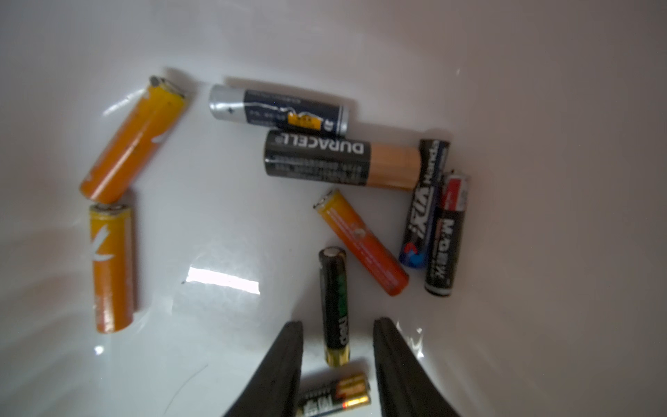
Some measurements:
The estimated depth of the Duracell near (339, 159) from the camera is 7.3 cm.
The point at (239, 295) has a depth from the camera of 9.3 cm.
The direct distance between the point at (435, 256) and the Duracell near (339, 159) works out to 4.7 cm.
